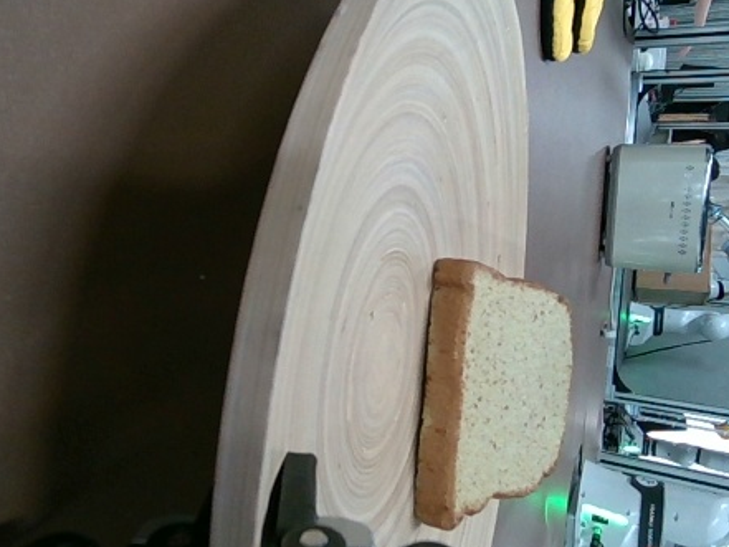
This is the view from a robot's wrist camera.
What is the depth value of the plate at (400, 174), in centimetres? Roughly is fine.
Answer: roughly 23 centimetres
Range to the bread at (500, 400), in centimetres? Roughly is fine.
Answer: roughly 31 centimetres
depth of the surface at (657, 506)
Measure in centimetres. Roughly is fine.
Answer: roughly 116 centimetres
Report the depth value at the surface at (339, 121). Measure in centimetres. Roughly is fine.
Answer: roughly 12 centimetres
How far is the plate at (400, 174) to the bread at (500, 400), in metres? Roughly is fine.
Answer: roughly 0.13 metres
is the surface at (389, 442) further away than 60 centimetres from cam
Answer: no
